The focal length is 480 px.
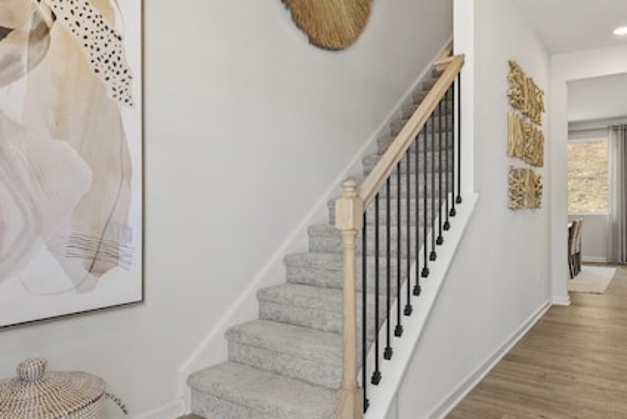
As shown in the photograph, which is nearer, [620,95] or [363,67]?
[363,67]

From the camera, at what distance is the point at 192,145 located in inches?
101

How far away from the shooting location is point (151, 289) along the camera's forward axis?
2.39 metres

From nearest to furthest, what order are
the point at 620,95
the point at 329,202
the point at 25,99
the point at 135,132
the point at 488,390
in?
1. the point at 25,99
2. the point at 135,132
3. the point at 488,390
4. the point at 329,202
5. the point at 620,95

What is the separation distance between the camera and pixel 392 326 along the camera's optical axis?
7.76ft

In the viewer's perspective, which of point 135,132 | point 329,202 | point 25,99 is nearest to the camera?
point 25,99

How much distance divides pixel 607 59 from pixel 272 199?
3954mm

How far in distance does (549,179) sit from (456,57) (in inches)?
106

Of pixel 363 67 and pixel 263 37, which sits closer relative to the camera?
pixel 263 37

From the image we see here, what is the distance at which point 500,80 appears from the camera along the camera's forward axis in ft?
10.7

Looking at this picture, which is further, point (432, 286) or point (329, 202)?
point (329, 202)

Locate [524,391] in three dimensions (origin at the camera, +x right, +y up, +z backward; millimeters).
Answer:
(1253, -1078, -2801)

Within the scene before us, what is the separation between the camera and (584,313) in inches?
185

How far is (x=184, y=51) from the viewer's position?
2.50 metres

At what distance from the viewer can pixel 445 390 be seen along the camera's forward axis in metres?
2.52

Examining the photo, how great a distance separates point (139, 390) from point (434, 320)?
148cm

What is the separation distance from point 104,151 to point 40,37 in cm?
51

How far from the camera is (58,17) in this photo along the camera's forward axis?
200 cm

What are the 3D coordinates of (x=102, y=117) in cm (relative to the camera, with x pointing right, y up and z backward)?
(-94, 41, -215)

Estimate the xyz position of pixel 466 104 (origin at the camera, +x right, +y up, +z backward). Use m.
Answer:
(0.93, 0.64, -2.83)

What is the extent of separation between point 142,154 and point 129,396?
3.78 ft

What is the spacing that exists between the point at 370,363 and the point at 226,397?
740 mm

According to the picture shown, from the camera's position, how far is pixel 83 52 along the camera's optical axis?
208 cm
